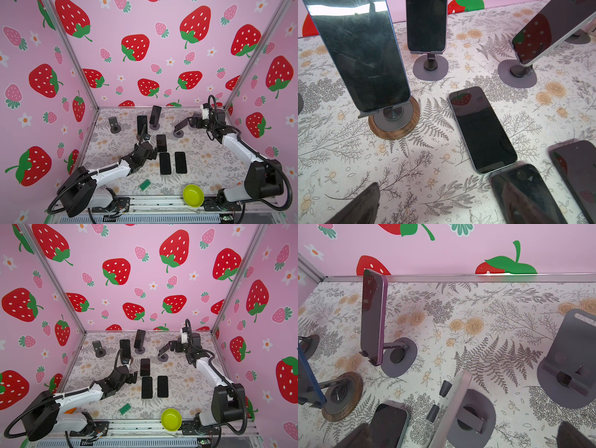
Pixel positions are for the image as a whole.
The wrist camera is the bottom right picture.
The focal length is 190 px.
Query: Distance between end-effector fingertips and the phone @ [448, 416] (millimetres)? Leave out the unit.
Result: 46
